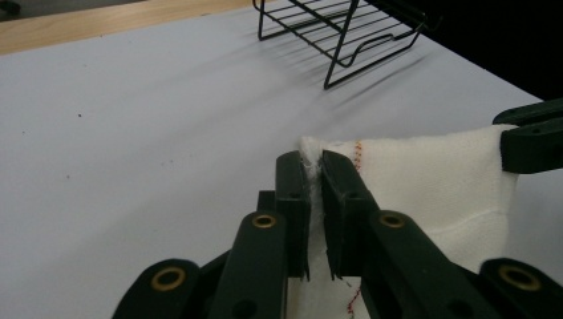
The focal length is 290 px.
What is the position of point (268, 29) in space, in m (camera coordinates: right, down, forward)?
(-0.016, -0.163, 0.361)

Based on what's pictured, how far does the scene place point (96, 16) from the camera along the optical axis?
0.342 m

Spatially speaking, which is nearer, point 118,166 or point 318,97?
point 118,166

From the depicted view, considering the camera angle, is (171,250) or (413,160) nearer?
(413,160)

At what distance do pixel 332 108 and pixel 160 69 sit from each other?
17.0 cm

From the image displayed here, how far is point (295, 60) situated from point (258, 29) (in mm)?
57

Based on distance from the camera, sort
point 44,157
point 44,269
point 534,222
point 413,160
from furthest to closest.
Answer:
point 534,222, point 44,157, point 44,269, point 413,160

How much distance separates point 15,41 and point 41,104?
130mm

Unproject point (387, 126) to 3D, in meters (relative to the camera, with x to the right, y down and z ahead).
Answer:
(0.104, -0.032, 0.284)

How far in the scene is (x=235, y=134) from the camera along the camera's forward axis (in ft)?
0.785

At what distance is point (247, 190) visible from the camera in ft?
0.680

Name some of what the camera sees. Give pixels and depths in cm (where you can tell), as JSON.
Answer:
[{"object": "rack", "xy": [339, 31]}, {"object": "cloth", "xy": [425, 185], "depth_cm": 11.7}]

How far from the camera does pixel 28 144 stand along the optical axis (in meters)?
0.197

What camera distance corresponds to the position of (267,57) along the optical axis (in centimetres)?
32.0

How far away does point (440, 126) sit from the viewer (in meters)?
0.301

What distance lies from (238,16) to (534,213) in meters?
0.378

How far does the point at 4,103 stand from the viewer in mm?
215

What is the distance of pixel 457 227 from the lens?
0.414ft
